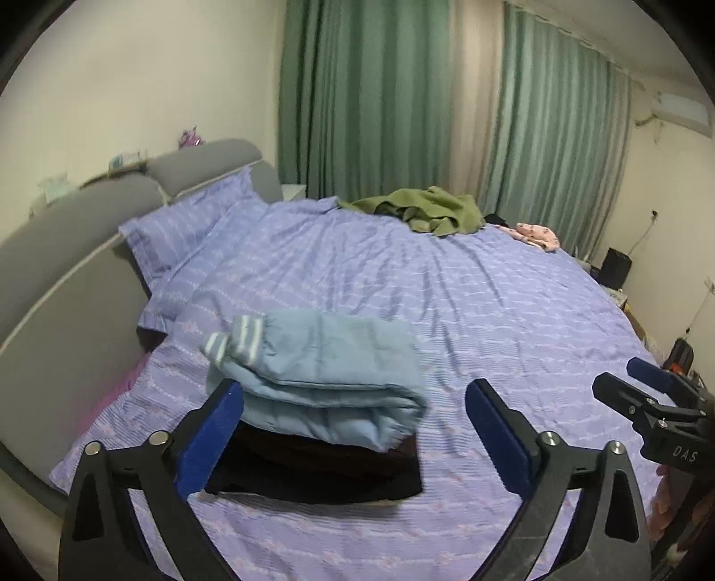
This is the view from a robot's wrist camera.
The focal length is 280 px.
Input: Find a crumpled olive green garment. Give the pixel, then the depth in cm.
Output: x=425, y=209, 127.9 centimetres
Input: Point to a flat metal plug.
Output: There isn't a flat metal plug in this view.
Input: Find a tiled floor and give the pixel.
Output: No tiled floor in view, so I can't say.
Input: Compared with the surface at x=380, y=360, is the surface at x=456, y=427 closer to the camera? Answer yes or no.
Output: no
